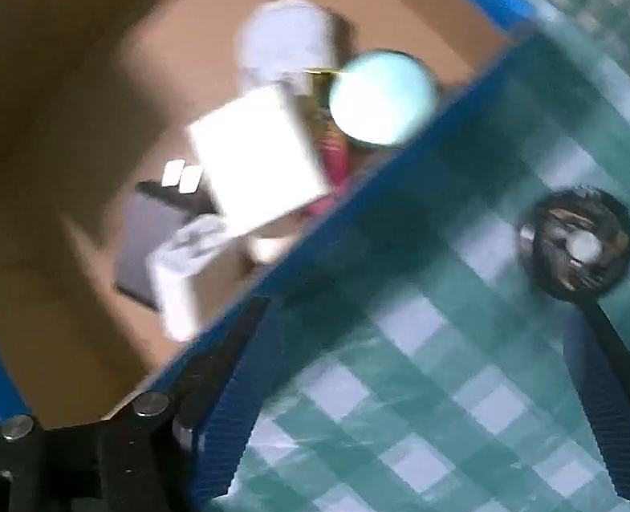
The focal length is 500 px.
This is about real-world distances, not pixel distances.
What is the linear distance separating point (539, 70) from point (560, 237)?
0.305 feet

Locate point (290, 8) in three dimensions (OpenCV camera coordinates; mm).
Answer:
(-17, -129, 240)

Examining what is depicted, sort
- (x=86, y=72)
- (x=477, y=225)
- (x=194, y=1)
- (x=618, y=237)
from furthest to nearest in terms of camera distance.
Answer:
(x=86, y=72) → (x=194, y=1) → (x=477, y=225) → (x=618, y=237)

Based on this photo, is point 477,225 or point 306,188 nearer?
point 306,188

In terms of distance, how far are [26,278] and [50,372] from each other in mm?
70

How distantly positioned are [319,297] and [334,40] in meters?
0.14

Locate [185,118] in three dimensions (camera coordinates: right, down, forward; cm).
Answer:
(-8.0, -7.9, 28.3)

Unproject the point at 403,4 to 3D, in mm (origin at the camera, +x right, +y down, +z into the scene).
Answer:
(45, -137, 243)

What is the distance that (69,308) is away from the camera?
0.32 metres

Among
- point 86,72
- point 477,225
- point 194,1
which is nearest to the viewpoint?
point 477,225

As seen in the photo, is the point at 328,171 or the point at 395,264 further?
the point at 395,264

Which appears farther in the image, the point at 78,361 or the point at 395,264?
the point at 78,361

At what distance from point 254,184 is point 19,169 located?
0.23 metres

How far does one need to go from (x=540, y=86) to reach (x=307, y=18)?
0.13 meters

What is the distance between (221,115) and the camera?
0.22 meters

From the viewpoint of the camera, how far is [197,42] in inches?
10.93

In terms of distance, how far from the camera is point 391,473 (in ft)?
0.90

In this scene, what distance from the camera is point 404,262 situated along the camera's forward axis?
259 mm

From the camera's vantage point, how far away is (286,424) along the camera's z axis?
286mm

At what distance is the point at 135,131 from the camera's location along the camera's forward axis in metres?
0.29

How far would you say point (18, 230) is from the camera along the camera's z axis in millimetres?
314

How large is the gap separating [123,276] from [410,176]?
16.4cm

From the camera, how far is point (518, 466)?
0.25 meters
